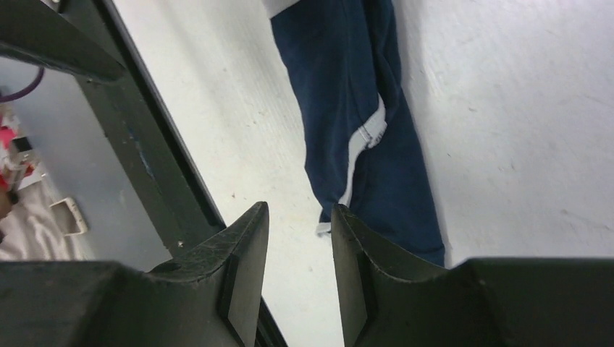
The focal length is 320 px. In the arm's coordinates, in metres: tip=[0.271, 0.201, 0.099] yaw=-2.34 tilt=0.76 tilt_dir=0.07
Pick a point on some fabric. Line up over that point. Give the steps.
Fabric: pixel (335, 34)
Going straight down, the gripper lands at: (351, 174)
Gap right in the picture ≈ -0.021 m
Gap up in the picture ≈ 0.080 m
Picture right, in the arm's axes = (cos(yaw), sin(yaw)) = (cos(-2.34), sin(-2.34)) = (-0.696, -0.718)
Picture up, in the arm's axes = (-sin(yaw), cos(yaw)) = (0.718, -0.696)
Move = gap right * picture right + gap up * picture up = -0.021 * (-0.696, -0.718) + 0.080 * (0.718, -0.696) = (0.072, -0.041) m
New position = tip + move = (0.271, 0.201) + (0.072, -0.041) = (0.343, 0.160) m
Distance to move = sqrt(0.072^2 + (-0.041)^2) = 0.083 m
Already lined up (within 0.02 m)? 0.083 >= 0.02, so no
